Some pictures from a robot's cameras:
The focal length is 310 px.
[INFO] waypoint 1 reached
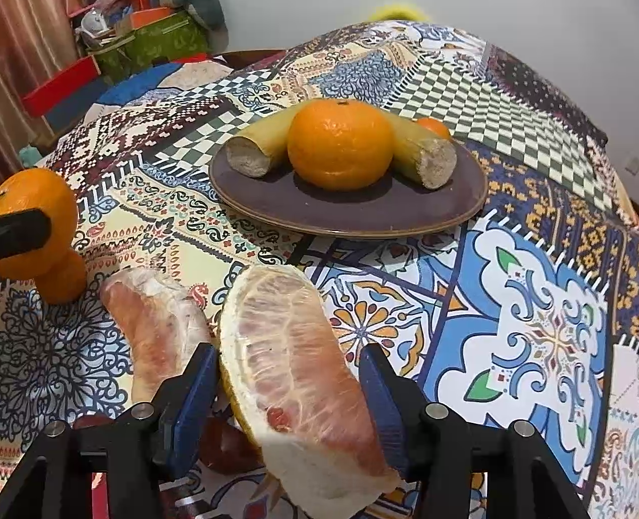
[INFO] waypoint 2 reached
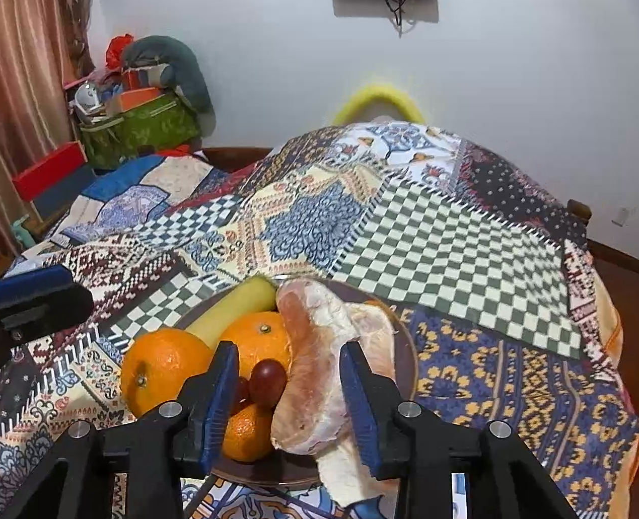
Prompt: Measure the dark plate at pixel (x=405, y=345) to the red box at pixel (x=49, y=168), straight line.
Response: 113.3 centimeters.

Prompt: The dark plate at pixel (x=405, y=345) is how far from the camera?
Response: 21.6 centimeters.

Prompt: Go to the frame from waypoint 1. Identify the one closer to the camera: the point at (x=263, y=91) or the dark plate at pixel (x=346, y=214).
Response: The dark plate at pixel (x=346, y=214).

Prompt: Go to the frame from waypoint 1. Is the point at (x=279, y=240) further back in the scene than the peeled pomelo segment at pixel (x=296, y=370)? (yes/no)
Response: Yes.

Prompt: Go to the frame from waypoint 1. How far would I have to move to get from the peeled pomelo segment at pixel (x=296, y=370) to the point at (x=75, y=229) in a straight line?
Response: 13.1 centimeters.

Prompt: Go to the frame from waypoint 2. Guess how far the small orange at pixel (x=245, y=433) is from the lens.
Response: 14.1 centimeters.

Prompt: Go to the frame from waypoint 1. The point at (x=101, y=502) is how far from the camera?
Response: 7.4 centimeters.

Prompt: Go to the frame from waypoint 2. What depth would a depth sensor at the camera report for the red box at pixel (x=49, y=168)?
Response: 71.0 centimeters.

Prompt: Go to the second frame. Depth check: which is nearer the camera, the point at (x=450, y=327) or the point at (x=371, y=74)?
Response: The point at (x=450, y=327).

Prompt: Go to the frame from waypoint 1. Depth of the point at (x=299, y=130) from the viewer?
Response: 17.1 centimeters.

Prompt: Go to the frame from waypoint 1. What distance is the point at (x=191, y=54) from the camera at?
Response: 123.8 centimeters.

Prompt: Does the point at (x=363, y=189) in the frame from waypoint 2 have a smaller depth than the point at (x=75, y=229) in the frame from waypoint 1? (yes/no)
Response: No.

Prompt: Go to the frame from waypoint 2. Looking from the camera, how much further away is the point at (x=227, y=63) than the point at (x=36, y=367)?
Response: 106.0 centimeters.

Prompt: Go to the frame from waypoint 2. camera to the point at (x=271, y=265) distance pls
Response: 30.3 centimeters.

